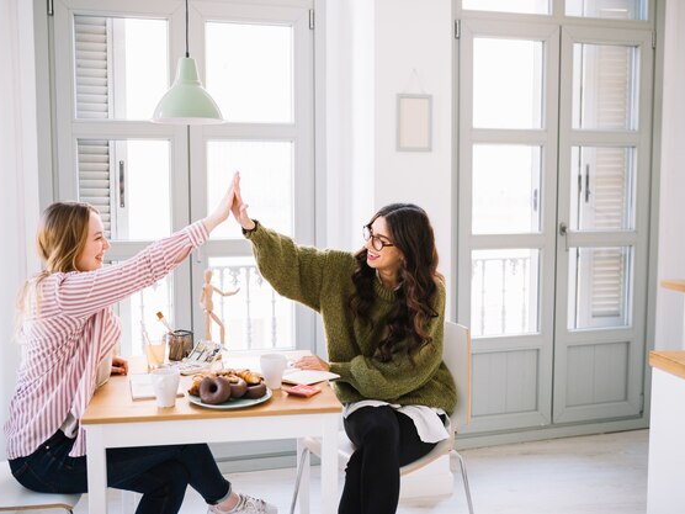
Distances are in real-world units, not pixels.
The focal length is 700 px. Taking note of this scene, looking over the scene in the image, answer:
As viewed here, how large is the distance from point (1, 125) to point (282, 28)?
1.34 metres

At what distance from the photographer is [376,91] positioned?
123 inches

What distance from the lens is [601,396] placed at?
12.8ft

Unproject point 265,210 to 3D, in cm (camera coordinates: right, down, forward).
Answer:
(-37, -23, 340)

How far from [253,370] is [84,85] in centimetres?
166

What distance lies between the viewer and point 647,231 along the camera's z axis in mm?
3861

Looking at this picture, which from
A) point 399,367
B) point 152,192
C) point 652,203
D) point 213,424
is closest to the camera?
point 213,424

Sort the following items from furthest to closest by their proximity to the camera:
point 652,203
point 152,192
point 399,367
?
point 652,203
point 152,192
point 399,367

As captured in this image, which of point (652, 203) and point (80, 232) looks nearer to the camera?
point (80, 232)

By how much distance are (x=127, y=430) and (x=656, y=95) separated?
3290 mm

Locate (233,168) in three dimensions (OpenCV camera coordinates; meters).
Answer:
(-0.52, -0.42, 3.34)

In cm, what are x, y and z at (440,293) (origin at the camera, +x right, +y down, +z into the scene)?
(33, 12, 236)

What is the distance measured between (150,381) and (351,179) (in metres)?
1.69

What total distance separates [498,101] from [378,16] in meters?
0.86

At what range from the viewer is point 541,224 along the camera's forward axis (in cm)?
369

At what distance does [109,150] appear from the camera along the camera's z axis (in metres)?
3.17

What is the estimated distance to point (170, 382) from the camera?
5.85 ft

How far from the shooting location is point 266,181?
339 cm

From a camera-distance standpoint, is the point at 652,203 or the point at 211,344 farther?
the point at 652,203

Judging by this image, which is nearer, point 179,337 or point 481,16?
point 179,337

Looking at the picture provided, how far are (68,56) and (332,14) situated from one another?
123 centimetres

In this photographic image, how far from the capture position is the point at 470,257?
11.7ft

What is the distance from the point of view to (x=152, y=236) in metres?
3.24
